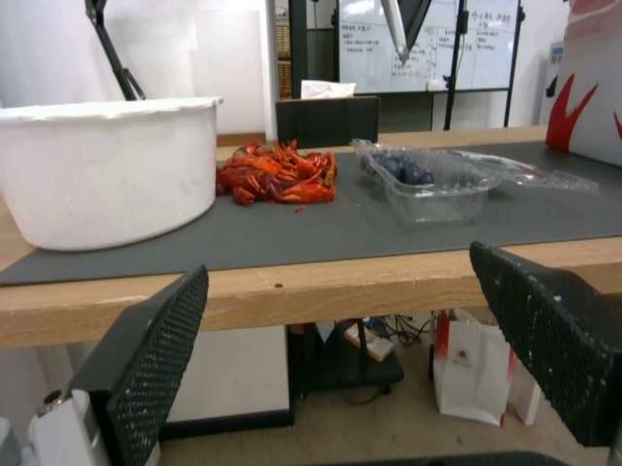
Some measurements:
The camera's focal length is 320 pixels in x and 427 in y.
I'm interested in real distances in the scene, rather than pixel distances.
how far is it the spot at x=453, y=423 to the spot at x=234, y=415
77.0 centimetres or so.
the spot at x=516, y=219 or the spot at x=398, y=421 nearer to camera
The spot at x=516, y=219 is the nearer one.
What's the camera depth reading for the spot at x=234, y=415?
Close to 109.3 centimetres.
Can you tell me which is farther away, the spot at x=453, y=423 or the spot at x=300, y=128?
The spot at x=453, y=423 is more distant.
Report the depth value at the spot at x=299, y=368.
It's 121.8 centimetres away.
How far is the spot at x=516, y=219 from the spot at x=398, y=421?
approx 95.3 centimetres
